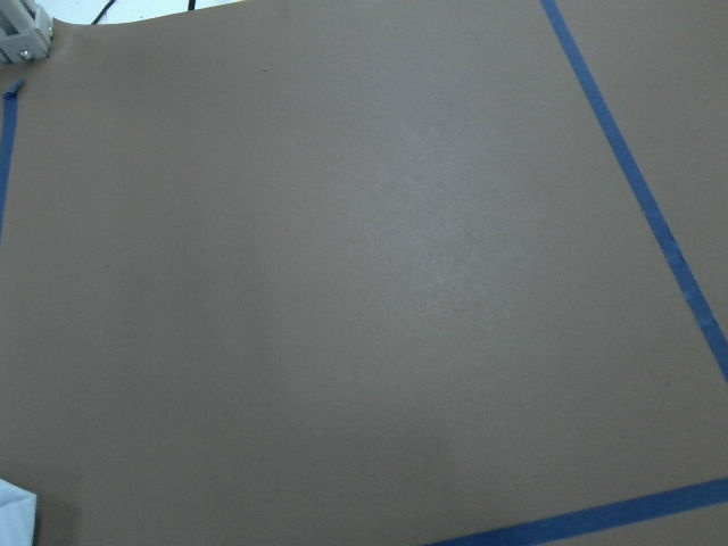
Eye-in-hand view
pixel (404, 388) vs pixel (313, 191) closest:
pixel (404, 388)
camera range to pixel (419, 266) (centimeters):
30.4
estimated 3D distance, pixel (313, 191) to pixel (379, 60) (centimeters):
11.8
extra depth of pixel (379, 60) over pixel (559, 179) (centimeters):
5.3
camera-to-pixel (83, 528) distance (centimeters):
25.4
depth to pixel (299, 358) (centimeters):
28.5
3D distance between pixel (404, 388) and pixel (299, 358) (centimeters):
5.8
